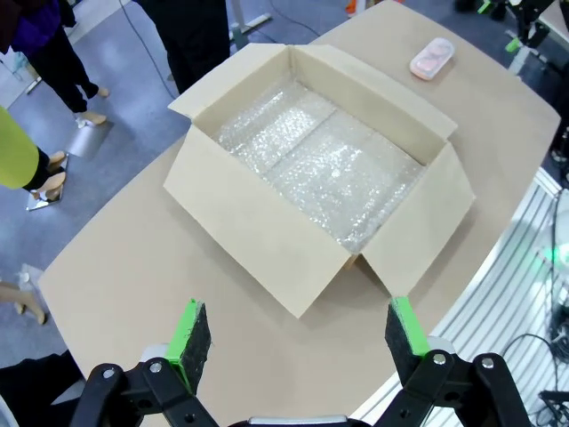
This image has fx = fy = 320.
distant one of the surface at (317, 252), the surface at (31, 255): surface at (31, 255)
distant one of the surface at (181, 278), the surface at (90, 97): surface at (90, 97)
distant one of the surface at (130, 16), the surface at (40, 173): surface at (130, 16)
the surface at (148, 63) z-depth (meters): 2.0
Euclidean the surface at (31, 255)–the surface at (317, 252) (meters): 2.0
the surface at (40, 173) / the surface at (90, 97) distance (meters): 0.7
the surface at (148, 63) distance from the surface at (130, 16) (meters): 0.9
